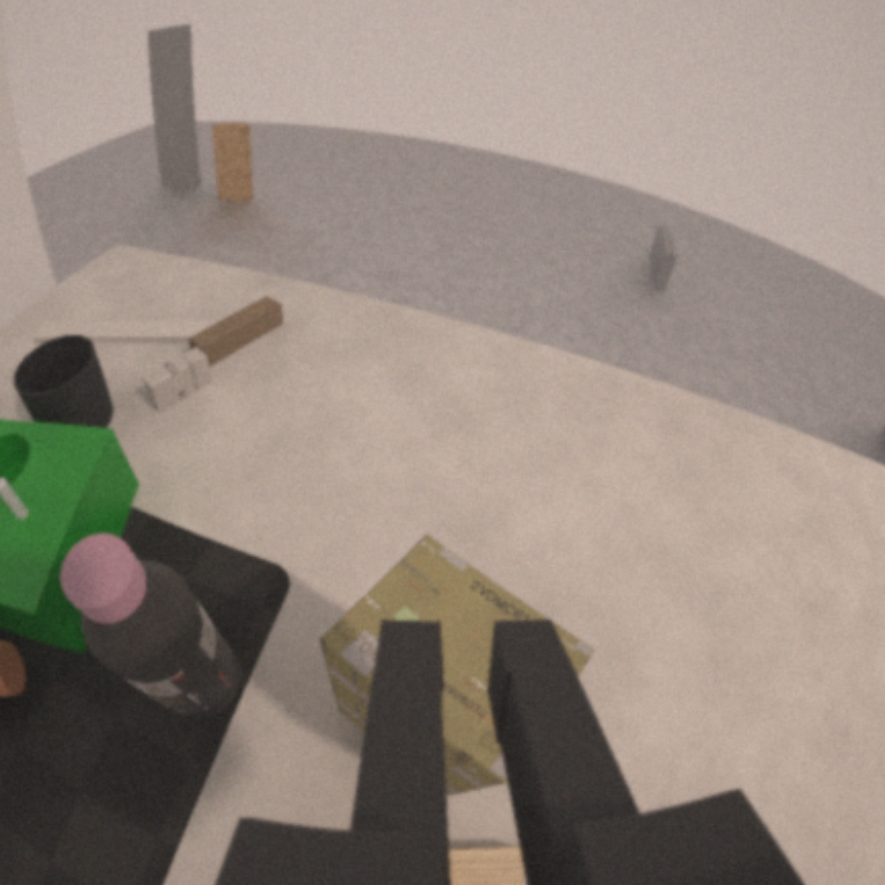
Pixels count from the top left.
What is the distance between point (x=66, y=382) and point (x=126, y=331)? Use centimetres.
Approximately 14.9 centimeters.
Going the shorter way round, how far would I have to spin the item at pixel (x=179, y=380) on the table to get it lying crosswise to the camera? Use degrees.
Approximately 52 deg.
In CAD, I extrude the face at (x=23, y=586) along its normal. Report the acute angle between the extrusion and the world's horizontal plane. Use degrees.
Approximately 90 deg.
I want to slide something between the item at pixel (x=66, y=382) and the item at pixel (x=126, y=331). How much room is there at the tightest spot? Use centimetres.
Approximately 7.2 centimeters.
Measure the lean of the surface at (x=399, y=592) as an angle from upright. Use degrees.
Approximately 90 deg.
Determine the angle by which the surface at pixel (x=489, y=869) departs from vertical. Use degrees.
Approximately 90 deg.
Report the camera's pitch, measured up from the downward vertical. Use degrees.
Approximately 43 deg.
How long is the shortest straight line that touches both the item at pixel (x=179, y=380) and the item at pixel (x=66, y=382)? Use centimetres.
Approximately 3.2 centimeters.
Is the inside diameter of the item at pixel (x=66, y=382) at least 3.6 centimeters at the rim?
Yes.
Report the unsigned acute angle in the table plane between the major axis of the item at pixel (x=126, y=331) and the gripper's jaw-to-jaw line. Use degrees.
Approximately 3 deg.
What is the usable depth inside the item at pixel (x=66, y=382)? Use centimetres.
Approximately 5.8 centimeters.
